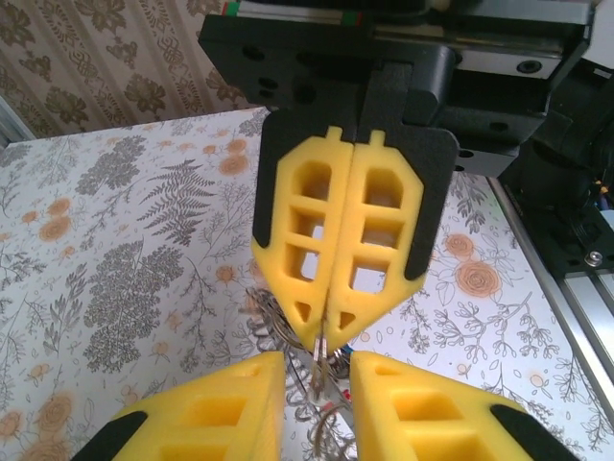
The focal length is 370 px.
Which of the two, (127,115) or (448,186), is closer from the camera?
(448,186)

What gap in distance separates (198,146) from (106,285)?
0.781ft

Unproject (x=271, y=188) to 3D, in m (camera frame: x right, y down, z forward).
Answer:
(-0.011, -0.012, 0.107)

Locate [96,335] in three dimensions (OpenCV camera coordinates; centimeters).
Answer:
(-21.0, 10.2, 36.3)

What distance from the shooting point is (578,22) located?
89 millimetres

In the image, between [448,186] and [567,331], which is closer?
[448,186]

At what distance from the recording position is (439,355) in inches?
12.19

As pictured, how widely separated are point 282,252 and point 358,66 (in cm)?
5.5

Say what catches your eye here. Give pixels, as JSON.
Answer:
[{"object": "thin double-wire metal ring", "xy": [323, 351]}, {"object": "keyring", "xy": [282, 325]}]

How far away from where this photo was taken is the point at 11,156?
1.950 feet

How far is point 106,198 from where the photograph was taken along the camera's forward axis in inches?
19.52

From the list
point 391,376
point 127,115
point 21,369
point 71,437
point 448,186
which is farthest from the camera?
point 127,115

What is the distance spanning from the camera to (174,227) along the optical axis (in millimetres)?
445

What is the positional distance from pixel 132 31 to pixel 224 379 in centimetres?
62.4

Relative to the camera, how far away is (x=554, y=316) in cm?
31.8

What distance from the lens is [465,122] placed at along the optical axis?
122 millimetres

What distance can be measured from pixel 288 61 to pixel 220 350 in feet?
0.949

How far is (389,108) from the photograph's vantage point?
0.096 m
